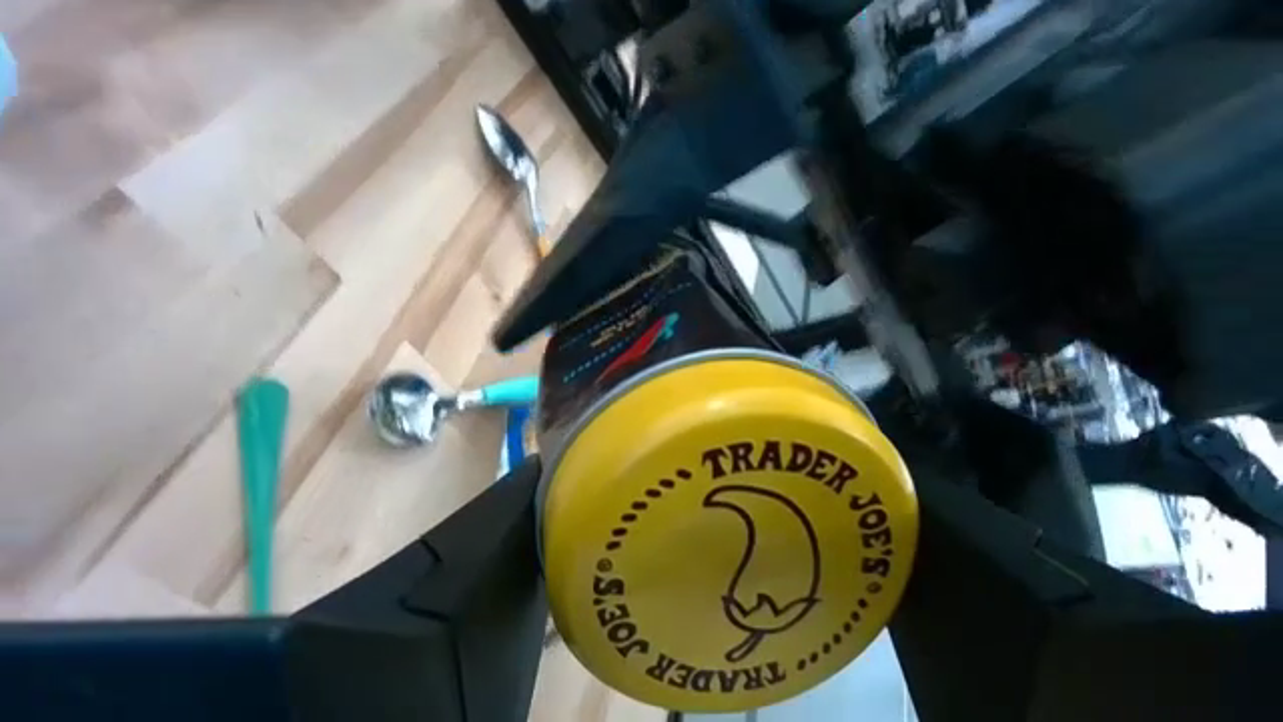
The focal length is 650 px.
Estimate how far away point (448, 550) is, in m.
0.072
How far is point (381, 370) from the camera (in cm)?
33.7
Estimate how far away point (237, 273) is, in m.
0.287
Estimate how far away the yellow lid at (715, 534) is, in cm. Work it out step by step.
Physical size ≈ 4.5 cm
Edges: (544, 534), (915, 534)
Apparent size = 915 − 544 = 371 px
Depth = focal length × physical size ÷ apparent size = 650 × 4.5 ÷ 371 = 7.9 cm
